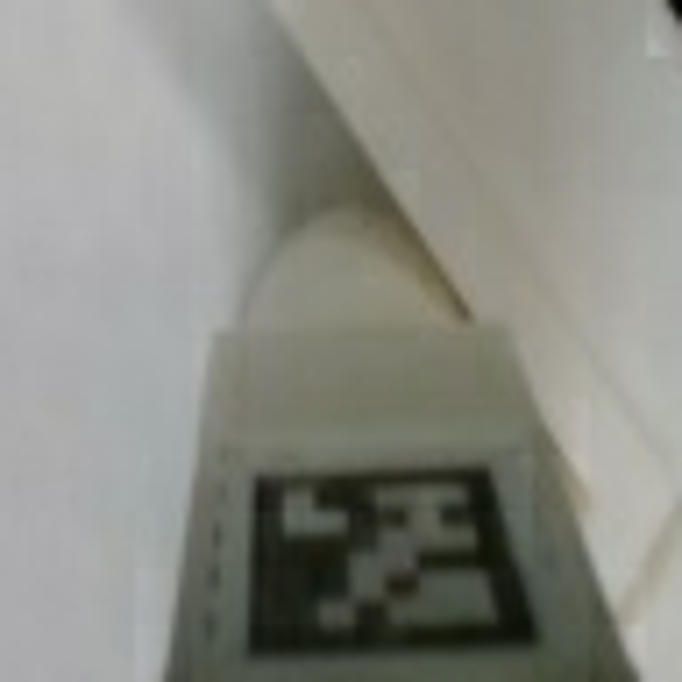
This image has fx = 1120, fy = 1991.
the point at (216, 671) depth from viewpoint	75 millimetres
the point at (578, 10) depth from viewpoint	118 millimetres
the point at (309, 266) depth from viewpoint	136 millimetres
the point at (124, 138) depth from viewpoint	145 millimetres
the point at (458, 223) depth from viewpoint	121 millimetres
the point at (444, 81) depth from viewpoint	119 millimetres
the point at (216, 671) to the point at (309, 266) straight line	64 millimetres
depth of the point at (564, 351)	123 millimetres
